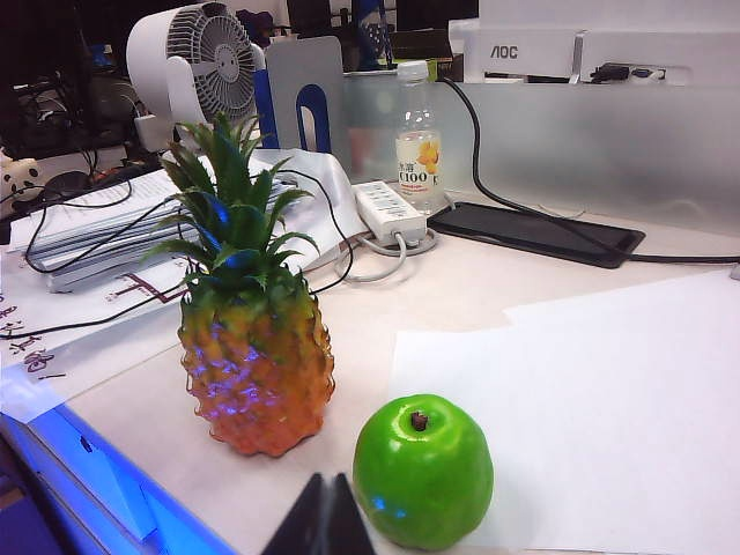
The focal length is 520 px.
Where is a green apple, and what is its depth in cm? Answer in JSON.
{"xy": [422, 471], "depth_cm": 26.8}
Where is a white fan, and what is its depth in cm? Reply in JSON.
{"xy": [193, 60], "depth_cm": 89.0}
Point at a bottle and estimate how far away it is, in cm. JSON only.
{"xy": [417, 141], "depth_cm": 70.9}
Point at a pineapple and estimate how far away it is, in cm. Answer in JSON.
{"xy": [258, 361], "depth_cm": 31.5}
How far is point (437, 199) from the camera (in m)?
0.76
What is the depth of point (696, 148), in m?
0.60
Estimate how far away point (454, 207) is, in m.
0.76
